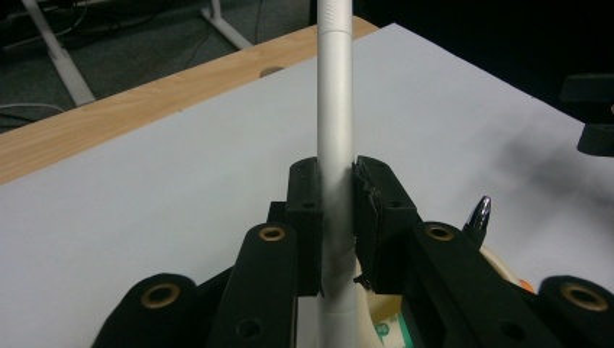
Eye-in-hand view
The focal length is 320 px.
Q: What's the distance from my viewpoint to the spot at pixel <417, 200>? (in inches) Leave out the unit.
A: 12.2
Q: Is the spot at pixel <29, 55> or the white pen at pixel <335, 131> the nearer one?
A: white pen at pixel <335, 131>
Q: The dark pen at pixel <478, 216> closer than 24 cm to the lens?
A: Yes
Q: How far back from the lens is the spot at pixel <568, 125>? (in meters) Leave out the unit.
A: 0.410
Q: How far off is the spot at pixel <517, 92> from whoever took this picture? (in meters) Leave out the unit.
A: 0.448
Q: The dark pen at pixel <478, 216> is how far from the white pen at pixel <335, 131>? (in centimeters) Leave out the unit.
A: 10.7
